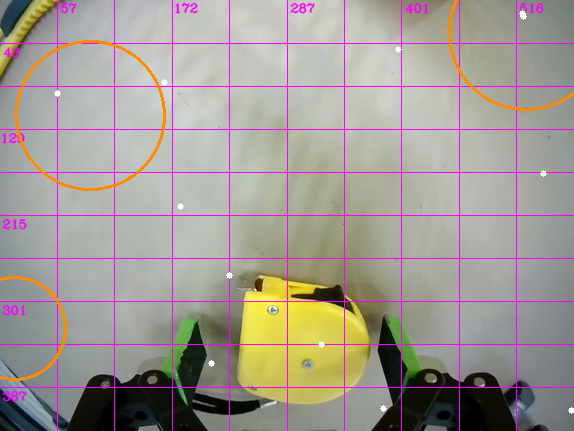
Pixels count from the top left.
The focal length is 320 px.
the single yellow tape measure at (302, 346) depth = 12.8 cm
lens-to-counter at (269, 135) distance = 12.4 cm
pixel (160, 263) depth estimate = 14.1 cm
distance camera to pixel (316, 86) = 11.8 cm
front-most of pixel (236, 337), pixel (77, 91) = pixel (77, 91)
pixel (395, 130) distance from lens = 12.3 cm
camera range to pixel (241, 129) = 12.4 cm
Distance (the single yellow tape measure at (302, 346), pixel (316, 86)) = 10.4 cm
